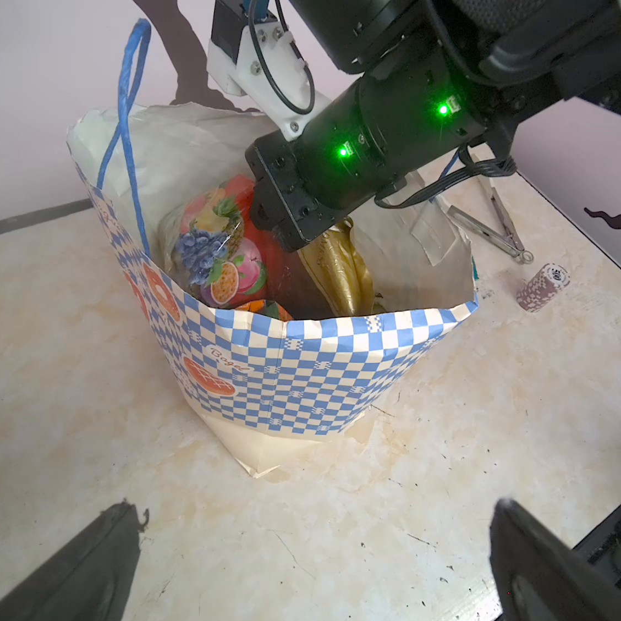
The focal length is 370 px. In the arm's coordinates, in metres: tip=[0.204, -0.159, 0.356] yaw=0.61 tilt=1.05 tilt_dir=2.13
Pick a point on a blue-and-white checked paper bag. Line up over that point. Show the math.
Blue-and-white checked paper bag: at (291, 379)
Where the gripper would land: (282, 563)
Gap right in the image ≈ -0.001 m
Gap up in the image ≈ 0.097 m
Image right, in the arm's axes = (cos(yaw), sin(yaw)) = (cos(0.61), sin(0.61)) = (0.820, 0.573)
Image up, in the arm's axes = (-sin(yaw), cos(yaw)) = (-0.573, 0.820)
Move = gap right · image right + gap up · image up = -0.001 · (0.820, 0.573) + 0.097 · (-0.573, 0.820) = (-0.056, 0.079) m
Target = tip + move = (0.204, -0.159) + (-0.056, 0.079) = (0.148, -0.080) m
Length of the move = √((-0.056)² + 0.079²) = 0.097 m
Lined up before moving (within 0.02 m)? 0.097 ≥ 0.02, so no
